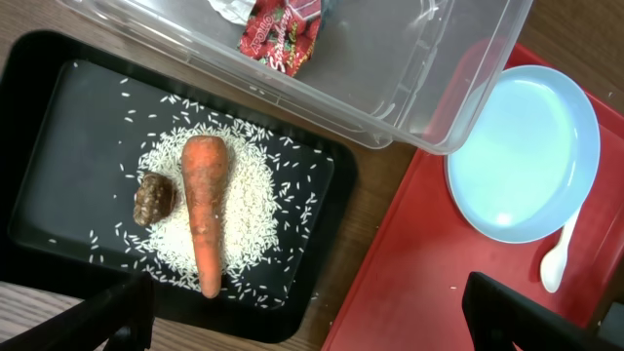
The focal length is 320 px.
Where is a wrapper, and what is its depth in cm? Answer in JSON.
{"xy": [284, 40], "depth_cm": 26.3}
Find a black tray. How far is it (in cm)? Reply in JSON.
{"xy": [58, 117], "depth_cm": 25.7}
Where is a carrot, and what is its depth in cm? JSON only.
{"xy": [206, 209], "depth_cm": 25.9}
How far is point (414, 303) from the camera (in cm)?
34.2
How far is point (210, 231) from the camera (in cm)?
26.6
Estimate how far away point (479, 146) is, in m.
0.33
